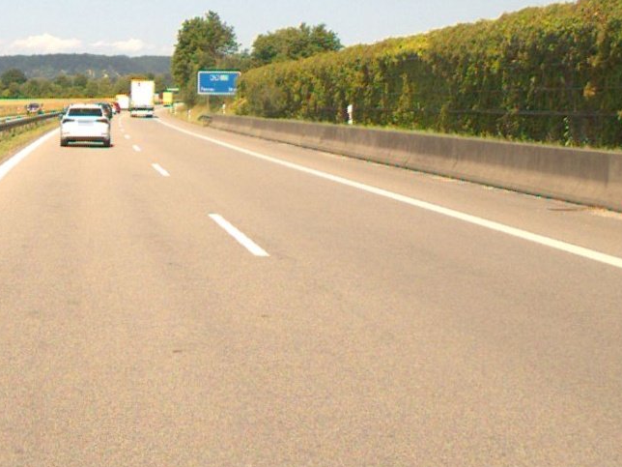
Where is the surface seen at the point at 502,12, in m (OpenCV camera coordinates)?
(4.61, -5.11, 38.22)

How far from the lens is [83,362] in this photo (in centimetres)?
957

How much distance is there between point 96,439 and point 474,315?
5201 mm

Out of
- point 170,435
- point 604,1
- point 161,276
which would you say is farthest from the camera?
point 604,1

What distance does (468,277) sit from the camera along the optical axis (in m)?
14.8

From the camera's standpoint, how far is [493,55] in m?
38.3

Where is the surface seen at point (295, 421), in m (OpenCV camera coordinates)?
(-0.09, 0.90, 8.07)

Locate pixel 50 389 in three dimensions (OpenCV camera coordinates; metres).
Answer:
(-1.45, 0.83, 8.69)

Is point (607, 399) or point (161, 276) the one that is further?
point (161, 276)

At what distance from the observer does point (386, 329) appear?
37.0 ft

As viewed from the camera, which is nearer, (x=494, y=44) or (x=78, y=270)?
(x=78, y=270)

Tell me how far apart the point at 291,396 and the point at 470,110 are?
33.4m

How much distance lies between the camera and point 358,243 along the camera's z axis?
18.0 metres

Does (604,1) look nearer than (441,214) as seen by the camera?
No

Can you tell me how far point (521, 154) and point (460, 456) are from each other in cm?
2359

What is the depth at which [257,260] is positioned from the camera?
15.8 m

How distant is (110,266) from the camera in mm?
15039

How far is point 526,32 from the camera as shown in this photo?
35.5 metres

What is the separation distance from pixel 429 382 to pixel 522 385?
1.70 feet

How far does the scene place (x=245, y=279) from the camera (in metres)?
14.1

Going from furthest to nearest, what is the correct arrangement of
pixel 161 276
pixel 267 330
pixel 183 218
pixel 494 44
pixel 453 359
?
pixel 494 44 > pixel 183 218 > pixel 161 276 > pixel 267 330 > pixel 453 359

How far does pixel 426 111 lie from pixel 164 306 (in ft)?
116

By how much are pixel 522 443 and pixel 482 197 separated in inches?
756
